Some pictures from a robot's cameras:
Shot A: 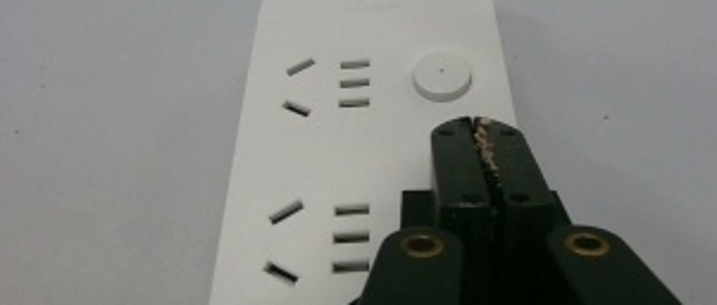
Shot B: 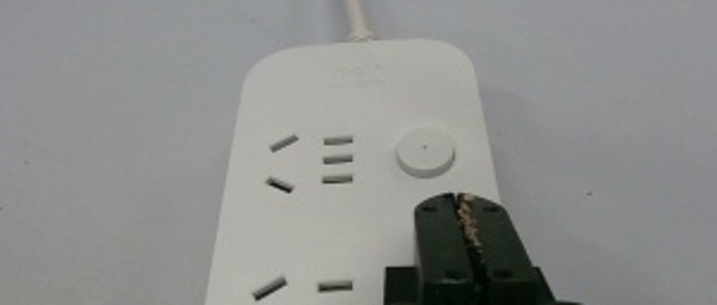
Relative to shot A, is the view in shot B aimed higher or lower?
Higher.
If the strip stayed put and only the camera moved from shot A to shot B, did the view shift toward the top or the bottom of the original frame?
The top.
